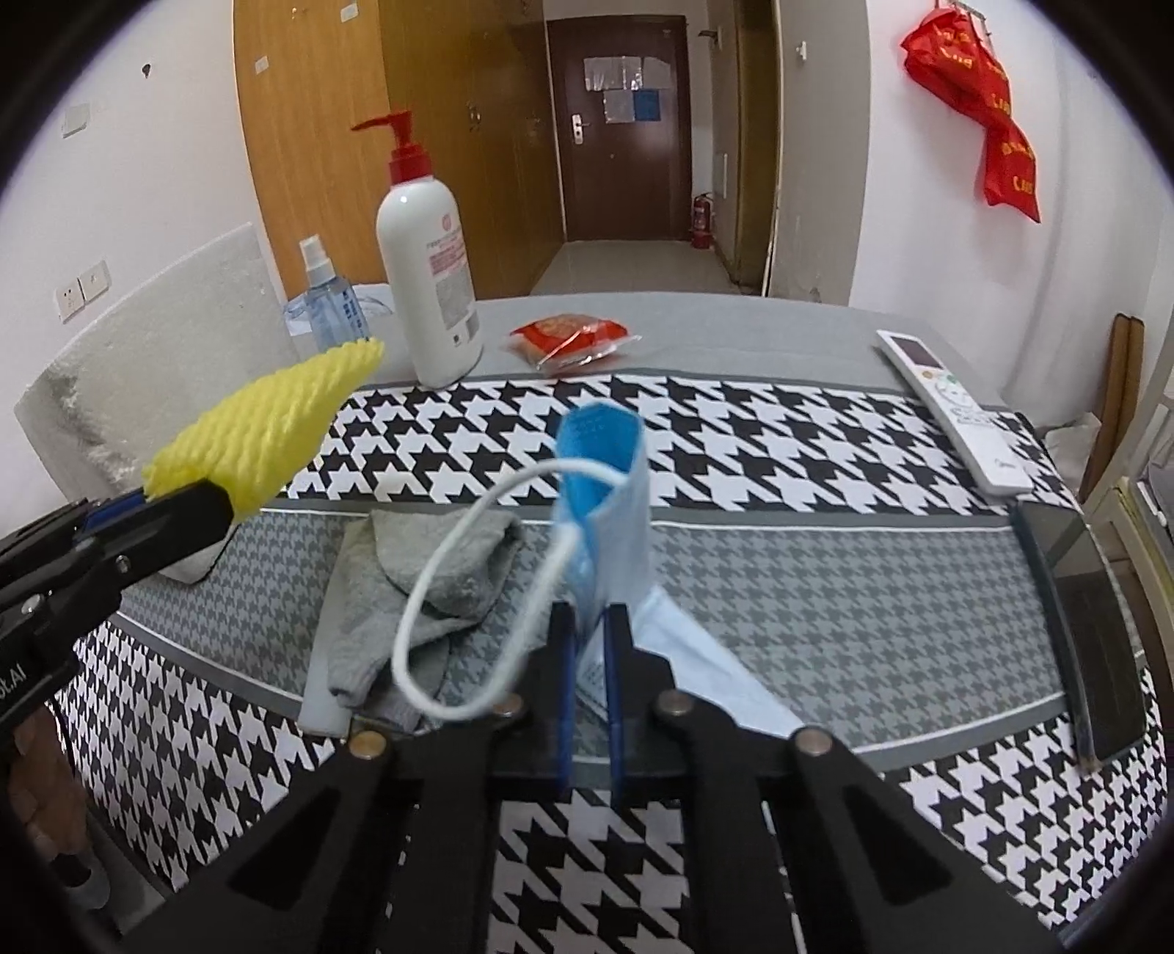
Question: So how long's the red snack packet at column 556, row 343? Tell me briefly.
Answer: Measured end to end, the red snack packet at column 556, row 343 is approximately 7.7 cm.

